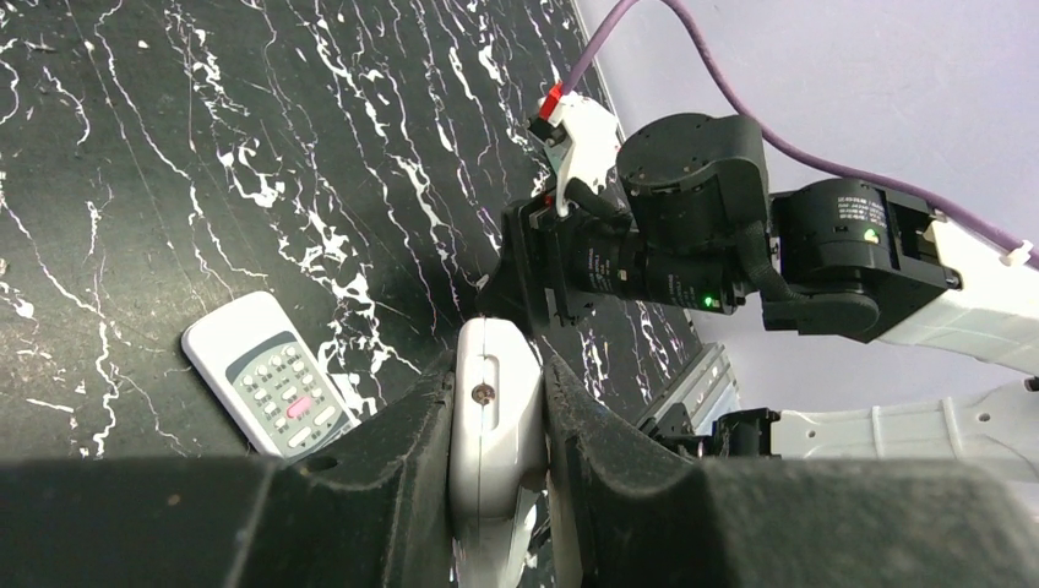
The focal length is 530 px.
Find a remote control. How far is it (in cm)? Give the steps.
Position in the image: (243, 343)
Endpoints: (225, 407), (309, 351)
Apparent size = √((309 - 225)² + (407 - 351)²) = 101 px
Physical size ≈ 5.3 cm
Distance = focal length × physical size / apparent size = 530 × 5.3 / 101 = 27.8 cm
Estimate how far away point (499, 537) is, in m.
0.11
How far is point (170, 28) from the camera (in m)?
0.31
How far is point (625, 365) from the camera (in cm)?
60.6
